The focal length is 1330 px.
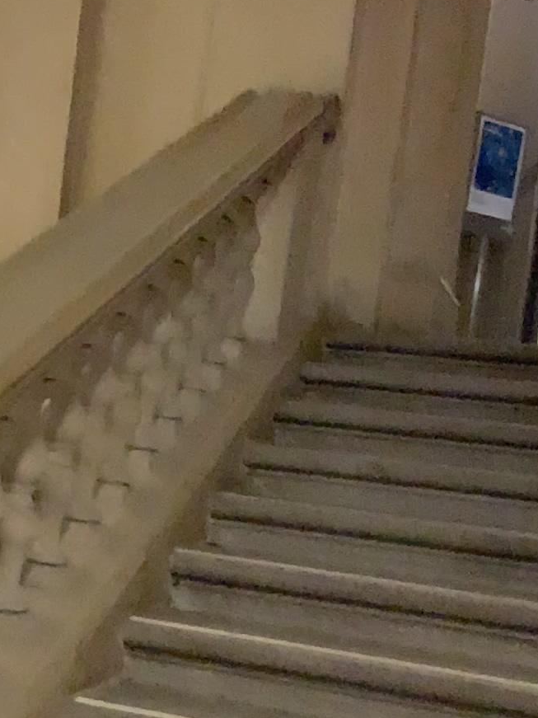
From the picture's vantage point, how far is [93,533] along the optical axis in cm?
335

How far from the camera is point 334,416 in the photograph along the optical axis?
453 centimetres

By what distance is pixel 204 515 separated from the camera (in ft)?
12.7

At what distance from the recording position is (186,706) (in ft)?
9.81

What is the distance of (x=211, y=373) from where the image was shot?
4.20 m

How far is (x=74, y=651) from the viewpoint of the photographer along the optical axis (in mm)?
3006

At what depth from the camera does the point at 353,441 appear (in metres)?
4.33

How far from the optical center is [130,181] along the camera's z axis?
12.6 ft

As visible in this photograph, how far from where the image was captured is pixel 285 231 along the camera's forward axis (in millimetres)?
5014
